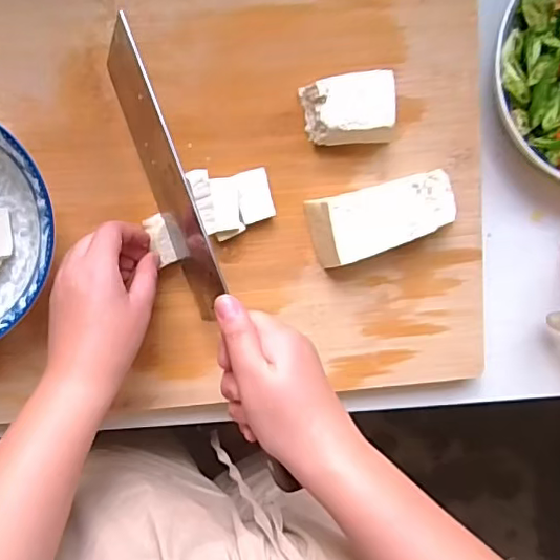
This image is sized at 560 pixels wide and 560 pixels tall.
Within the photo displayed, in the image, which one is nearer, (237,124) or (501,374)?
(237,124)

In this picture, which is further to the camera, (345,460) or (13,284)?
(13,284)

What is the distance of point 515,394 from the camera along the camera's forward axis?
1.905ft

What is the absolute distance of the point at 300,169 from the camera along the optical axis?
50.5 cm

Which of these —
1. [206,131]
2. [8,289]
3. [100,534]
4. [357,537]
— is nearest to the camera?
[357,537]

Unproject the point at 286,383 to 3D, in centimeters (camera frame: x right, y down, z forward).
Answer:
(0.2, 6.2, 35.4)

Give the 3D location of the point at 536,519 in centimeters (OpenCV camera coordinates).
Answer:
(55.3, 53.9, 140.6)

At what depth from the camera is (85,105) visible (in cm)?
45.8

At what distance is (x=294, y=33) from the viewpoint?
496 millimetres

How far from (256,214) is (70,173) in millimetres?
152

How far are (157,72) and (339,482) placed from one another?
331 mm

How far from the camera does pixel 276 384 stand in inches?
13.83

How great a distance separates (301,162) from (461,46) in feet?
0.50

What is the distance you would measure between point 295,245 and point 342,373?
0.12 meters

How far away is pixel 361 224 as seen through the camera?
0.49m

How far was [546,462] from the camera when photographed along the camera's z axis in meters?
1.40

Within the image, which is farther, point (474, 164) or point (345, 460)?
point (474, 164)

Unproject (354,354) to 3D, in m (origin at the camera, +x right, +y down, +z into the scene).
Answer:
(0.060, 0.066, 0.523)

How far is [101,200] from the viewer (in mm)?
466

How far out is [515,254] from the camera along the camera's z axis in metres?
0.59

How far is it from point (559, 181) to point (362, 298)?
0.627 feet

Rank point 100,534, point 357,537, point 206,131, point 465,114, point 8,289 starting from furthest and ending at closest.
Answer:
point 465,114
point 206,131
point 8,289
point 100,534
point 357,537

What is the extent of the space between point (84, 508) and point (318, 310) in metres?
0.25
